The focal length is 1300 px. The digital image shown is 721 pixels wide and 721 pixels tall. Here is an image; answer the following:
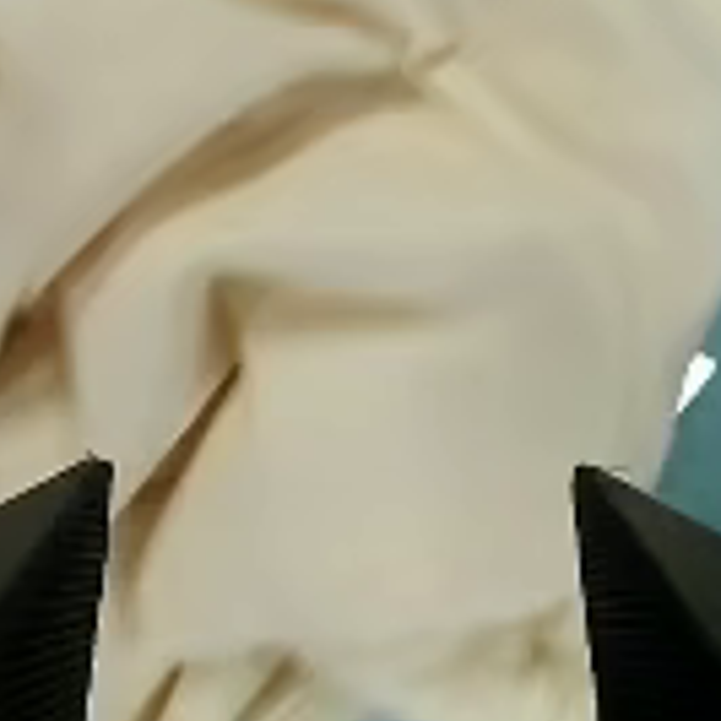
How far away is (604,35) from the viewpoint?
1.014 feet

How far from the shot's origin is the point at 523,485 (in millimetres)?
325

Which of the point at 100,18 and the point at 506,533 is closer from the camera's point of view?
the point at 100,18

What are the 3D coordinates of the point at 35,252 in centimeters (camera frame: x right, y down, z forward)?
(-6.8, -2.3, 27.3)

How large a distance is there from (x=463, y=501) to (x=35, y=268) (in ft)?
0.384

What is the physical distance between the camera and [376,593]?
0.314m

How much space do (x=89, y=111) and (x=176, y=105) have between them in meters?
0.018

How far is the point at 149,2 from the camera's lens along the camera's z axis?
0.891 ft

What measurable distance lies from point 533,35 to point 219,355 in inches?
4.16

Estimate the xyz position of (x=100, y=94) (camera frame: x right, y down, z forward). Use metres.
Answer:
(-0.054, -0.056, 0.270)

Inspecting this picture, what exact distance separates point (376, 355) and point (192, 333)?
4.5 cm

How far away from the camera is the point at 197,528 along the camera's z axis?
0.994 feet

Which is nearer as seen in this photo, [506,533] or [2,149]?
[2,149]

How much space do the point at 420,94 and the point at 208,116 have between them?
55 mm

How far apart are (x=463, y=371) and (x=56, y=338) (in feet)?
0.314

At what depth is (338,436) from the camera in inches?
12.09

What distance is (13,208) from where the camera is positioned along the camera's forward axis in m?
0.270

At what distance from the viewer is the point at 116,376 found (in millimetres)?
284

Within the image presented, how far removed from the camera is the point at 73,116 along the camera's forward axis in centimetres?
27.0

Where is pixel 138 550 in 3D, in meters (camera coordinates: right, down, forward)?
(-0.051, 0.043, 0.300)
